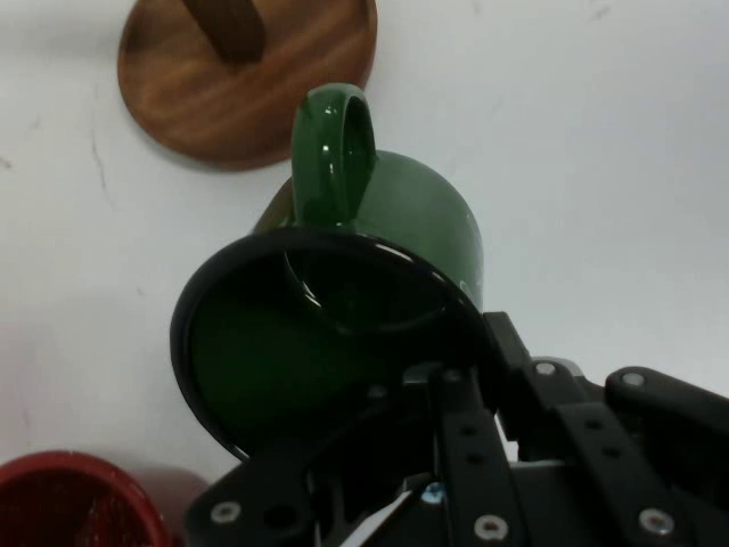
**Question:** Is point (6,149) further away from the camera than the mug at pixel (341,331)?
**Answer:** Yes

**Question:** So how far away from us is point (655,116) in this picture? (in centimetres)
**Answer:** 36.1 cm

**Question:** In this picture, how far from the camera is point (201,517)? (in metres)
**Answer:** 0.107 m

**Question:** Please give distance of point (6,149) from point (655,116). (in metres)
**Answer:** 0.377 m

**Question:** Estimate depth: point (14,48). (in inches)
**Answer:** 17.7 in

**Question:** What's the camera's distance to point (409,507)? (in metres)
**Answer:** 0.111 m

